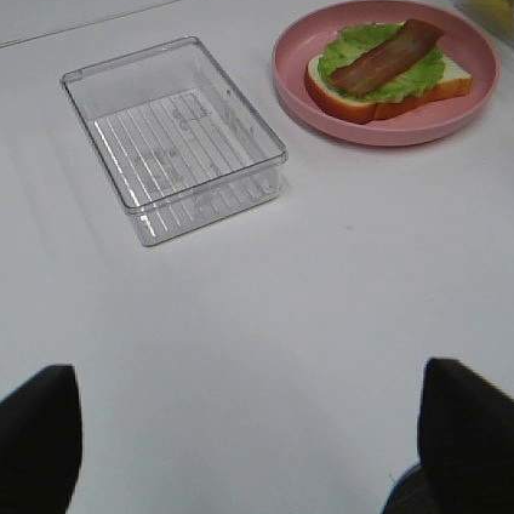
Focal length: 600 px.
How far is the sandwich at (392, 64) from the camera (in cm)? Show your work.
True size ≈ 13.2 cm
Opposite edges: (308, 91), (441, 49)
Apparent size = √((441 − 308)² + (91 − 49)²) = 139 px
Distance from the camera = focal length × true size / apparent size = 600 × 13.2 / 139 = 57.0 cm
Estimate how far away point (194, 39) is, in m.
0.559
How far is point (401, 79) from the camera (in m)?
0.546
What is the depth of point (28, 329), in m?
0.423
